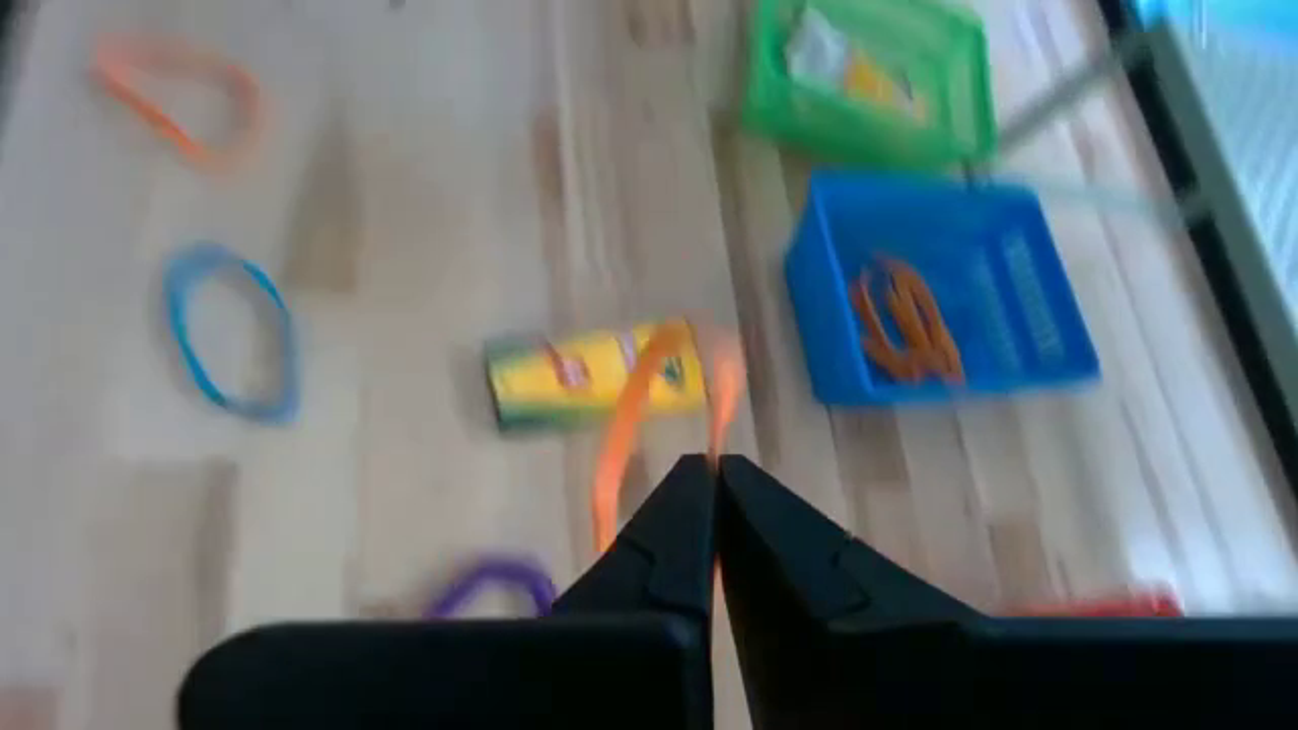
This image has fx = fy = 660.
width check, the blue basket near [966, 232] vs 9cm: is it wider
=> Yes.
